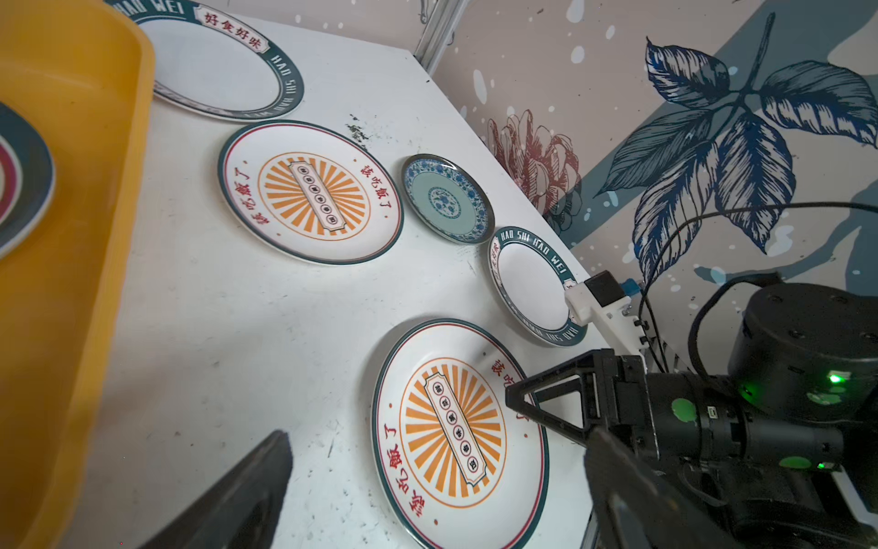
Prompt: Is the horizontal gap from the yellow plastic bin at x=77, y=58 to the left edge bigger than half the image width?
Response: no

Prompt: Sliding the yellow plastic bin at x=77, y=58 straight sideways out of the frame, which way is the longer trip, right or left?
Response: right

